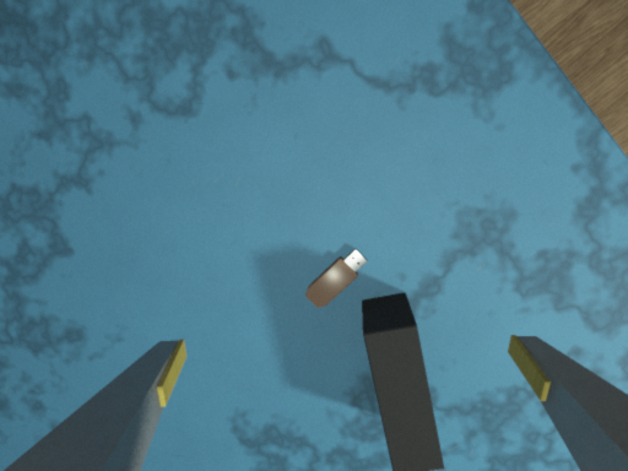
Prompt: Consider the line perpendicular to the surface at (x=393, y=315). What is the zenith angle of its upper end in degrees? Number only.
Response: 90

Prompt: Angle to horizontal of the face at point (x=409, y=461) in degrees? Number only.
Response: 0

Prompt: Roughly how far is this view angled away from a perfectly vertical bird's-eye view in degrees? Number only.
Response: 13

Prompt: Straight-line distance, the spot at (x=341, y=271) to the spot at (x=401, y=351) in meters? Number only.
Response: 0.07

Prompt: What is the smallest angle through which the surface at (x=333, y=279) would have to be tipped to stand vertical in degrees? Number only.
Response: 90

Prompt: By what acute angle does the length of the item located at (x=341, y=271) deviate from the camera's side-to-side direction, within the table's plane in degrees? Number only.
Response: 45

